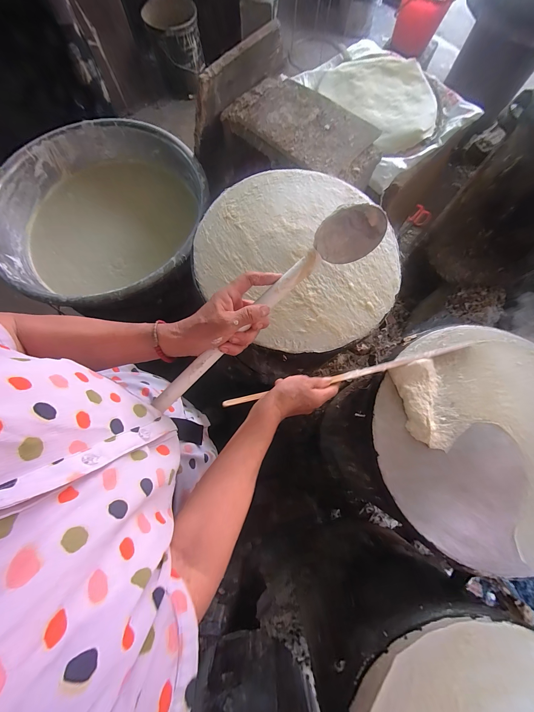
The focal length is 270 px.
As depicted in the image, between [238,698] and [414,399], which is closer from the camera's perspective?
[414,399]

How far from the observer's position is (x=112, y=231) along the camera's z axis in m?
0.87

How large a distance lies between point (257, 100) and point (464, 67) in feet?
4.95

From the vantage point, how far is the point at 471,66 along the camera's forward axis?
137.1cm

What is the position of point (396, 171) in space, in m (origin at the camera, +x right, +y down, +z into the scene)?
(0.358, -0.508, 0.742)

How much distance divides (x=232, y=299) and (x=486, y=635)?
0.57m

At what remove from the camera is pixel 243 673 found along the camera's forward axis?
0.63 metres

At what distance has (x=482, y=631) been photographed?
14.62 inches

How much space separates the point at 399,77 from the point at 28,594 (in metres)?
1.31

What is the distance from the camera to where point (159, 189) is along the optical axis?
2.797 ft

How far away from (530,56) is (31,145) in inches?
82.49

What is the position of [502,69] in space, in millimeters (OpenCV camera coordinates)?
(1156, -1405, 1318)

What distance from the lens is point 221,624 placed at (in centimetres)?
81.3

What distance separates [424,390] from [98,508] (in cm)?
45.6

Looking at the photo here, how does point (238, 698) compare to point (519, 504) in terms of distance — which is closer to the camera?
point (519, 504)

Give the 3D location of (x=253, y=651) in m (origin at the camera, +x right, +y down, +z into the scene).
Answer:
(-0.035, 0.760, 0.692)

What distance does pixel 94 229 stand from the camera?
2.819 feet

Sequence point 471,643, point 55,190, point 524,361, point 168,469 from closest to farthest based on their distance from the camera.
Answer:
point 168,469 < point 471,643 < point 524,361 < point 55,190

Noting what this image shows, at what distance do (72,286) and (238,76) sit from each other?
0.68m

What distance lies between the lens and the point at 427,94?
814mm

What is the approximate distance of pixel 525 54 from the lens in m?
1.25

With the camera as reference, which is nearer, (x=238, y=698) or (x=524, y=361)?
(x=524, y=361)

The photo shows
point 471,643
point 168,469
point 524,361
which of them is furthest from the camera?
point 524,361
